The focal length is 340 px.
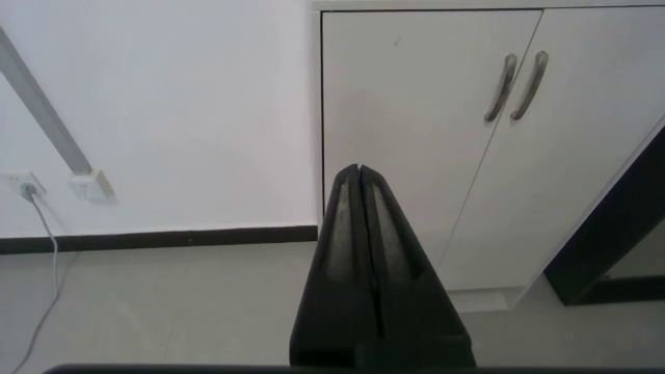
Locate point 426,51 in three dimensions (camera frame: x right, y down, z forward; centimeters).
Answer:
(10.5, -15.2, 37.2)

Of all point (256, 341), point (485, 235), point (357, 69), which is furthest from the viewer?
point (256, 341)

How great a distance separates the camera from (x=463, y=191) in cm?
55.2

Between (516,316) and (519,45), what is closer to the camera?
(519,45)

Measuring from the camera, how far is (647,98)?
446mm

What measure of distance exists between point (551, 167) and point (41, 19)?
2.858ft

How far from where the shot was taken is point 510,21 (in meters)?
0.360

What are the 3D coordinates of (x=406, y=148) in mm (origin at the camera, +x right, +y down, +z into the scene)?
(104, -58, 468)

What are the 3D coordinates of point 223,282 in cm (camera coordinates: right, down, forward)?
(-29.3, 25.1, 93.1)

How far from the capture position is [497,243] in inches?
26.11

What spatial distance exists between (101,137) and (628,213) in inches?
44.32

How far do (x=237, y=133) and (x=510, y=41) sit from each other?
1.821 ft

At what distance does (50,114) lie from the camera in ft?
2.243

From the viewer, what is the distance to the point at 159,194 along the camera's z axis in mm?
865

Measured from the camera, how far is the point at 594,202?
58.5cm

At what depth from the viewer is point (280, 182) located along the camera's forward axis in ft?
2.837

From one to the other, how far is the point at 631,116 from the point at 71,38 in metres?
0.898

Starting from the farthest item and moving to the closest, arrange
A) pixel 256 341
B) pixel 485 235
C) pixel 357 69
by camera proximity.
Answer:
pixel 256 341
pixel 485 235
pixel 357 69

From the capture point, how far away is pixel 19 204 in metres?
0.865

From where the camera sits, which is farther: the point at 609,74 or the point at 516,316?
the point at 516,316

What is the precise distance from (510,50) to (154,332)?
942mm

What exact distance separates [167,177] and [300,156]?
0.330 m

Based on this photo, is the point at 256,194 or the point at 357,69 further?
the point at 256,194
